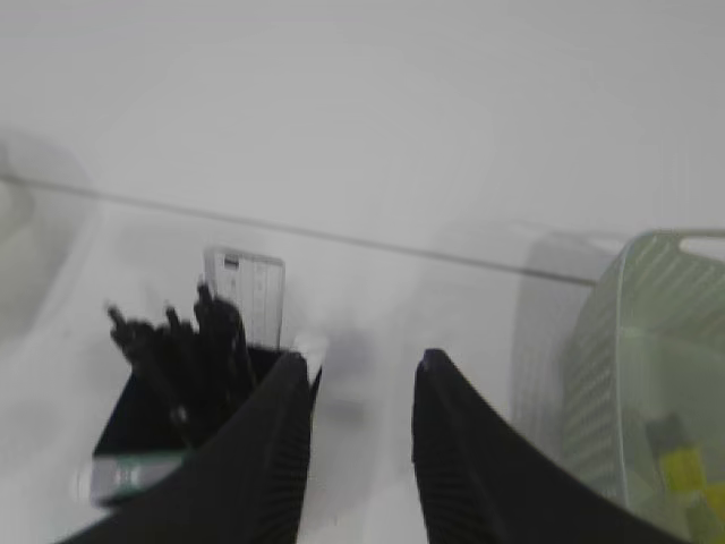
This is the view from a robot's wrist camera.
how far left or right do the fingers have to go to be in line with the black pen holder at (x=130, y=435)
a) left 0.087m b) right 0.087m
a) left 0.087m
how far sideways is the basket at (x=634, y=341) from the tool tip
a) right 0.185m b) left 0.185m
a) right 0.185m
Tell me the distance from the viewpoint to the basket at (x=634, y=341).
a) 0.146m b) 0.369m c) 0.232m
b) 0.369m
How far ahead of the fingertips, along the approach axis, is the black pen holder at (x=130, y=435)?
a) 0.069m b) 0.128m
a) 0.069m
